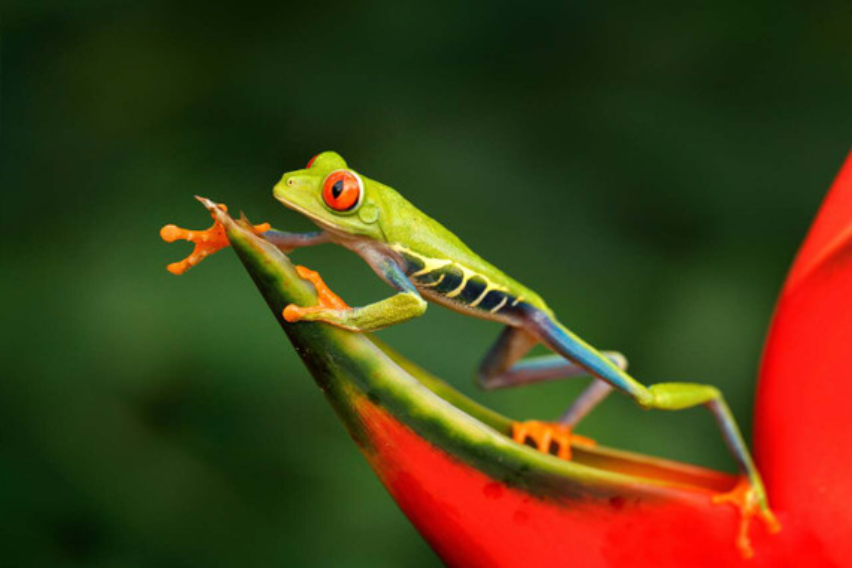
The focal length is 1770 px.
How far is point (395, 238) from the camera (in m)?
0.33
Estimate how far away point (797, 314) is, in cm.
30.8
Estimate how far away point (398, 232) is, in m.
0.33
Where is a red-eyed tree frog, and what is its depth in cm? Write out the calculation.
Location: (464, 290)
Edges: (208, 205), (773, 519)
Span in pixels = sqrt((773 - 208)^2 + (519 - 205)^2) = 646 px
Actual span ≈ 11.9 cm
Depth = focal length * actual span / span in pixels = 1770 * 11.9 / 646 = 32.6 cm
